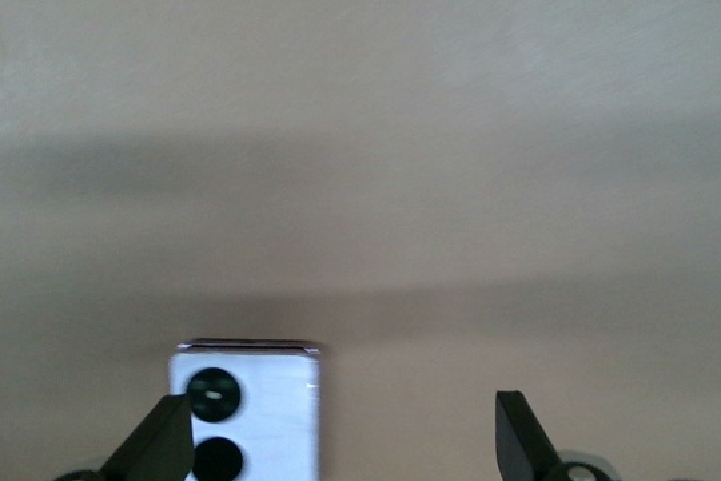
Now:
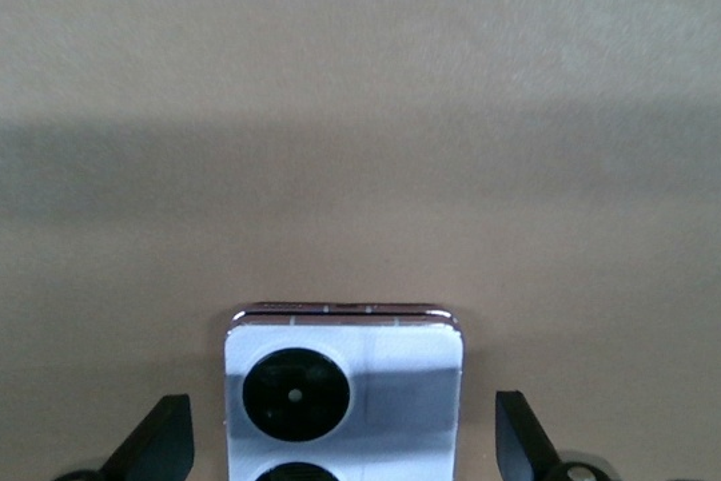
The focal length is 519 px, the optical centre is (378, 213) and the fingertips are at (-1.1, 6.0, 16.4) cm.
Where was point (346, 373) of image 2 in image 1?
[246, 384]
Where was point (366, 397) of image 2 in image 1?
[258, 398]
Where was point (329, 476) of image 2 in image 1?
[235, 446]
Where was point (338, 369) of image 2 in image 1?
[241, 380]
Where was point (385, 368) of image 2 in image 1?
[269, 381]
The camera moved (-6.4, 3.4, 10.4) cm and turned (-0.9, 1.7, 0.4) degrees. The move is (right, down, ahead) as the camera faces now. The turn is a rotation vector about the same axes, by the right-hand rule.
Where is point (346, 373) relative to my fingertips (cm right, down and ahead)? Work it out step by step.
Match in image 1: (246, 384)
Lens distortion: small
Corrected for the turn = (246, 384) rotated by (0.9, -1.7, -0.4) degrees = (231, 377)
Parallax in x = 231 - 346 = -115 px
Pixels from centre = 231 - 378 = -147 px
Depth = (focal length · move right - pixels from centre · move ahead) / parallax = (519 · (-6.4) - (-147) · 10.4) / (-115) = (-3321.6 - (-1528.8)) / (-115) = -1792.8 / (-115) = 15.6 cm
Right of the camera = (x - centre x) · depth / focal length = (346 - 378) · 15.6 / 519 = -1.0 cm
Down from the camera = (y - centre y) · depth / focal length = (373 - 213) · 15.6 / 519 = 4.8 cm
From the fingertips = (right, down, depth) - fingertips = (-1.0, 4.8, 15.6) - (-1.1, 6.0, 16.4) = (0.1, -1.2, -0.8) cm
Would the fingertips close on that exact spot? maybe
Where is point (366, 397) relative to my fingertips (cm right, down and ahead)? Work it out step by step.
Match in image 1: (258, 398)
Lens distortion: small
Corrected for the turn = (258, 398) rotated by (0.9, -1.7, -0.4) degrees = (244, 391)
Parallax in x = 244 - 366 = -122 px
Pixels from centre = 244 - 378 = -134 px
Depth = (focal length · move right - pixels from centre · move ahead) / parallax = (519 · (-6.4) - (-134) · 10.4) / (-122) = (-3321.6 - (-1393.6)) / (-122) = -1928 / (-122) = 15.8 cm
Right of the camera = (x - centre x) · depth / focal length = (366 - 378) · 15.8 / 519 = -0.4 cm
Down from the camera = (y - centre y) · depth / focal length = (397 - 213) · 15.8 / 519 = 5.6 cm
From the fingertips = (right, down, depth) - fingertips = (-0.4, 5.6, 15.8) - (-1.1, 6.0, 16.4) = (0.7, -0.4, -0.6) cm
Would the fingertips close on that exact spot? yes
